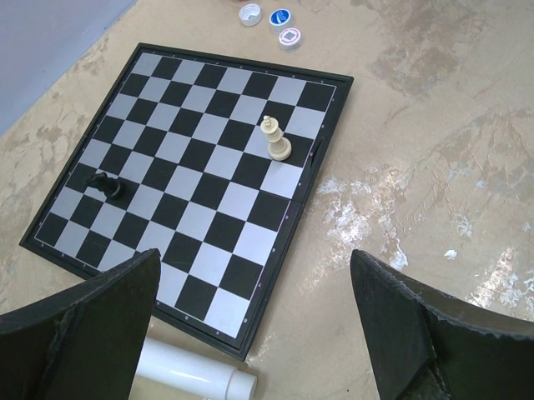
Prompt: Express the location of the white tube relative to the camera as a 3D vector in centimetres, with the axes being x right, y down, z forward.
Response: (-9.2, 14.9, 29.3)

